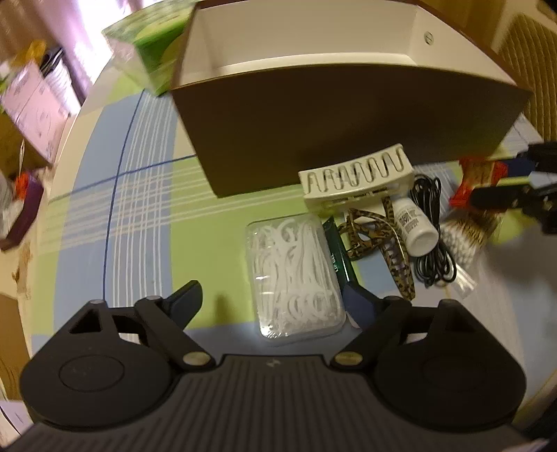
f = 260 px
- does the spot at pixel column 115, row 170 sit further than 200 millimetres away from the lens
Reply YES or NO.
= YES
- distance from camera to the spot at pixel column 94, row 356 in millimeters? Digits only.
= 51
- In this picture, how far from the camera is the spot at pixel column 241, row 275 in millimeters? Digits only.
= 196
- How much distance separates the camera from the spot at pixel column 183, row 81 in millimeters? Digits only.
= 153
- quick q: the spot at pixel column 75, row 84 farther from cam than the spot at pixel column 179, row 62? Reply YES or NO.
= YES
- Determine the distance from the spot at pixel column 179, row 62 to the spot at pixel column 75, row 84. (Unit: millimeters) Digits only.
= 1571
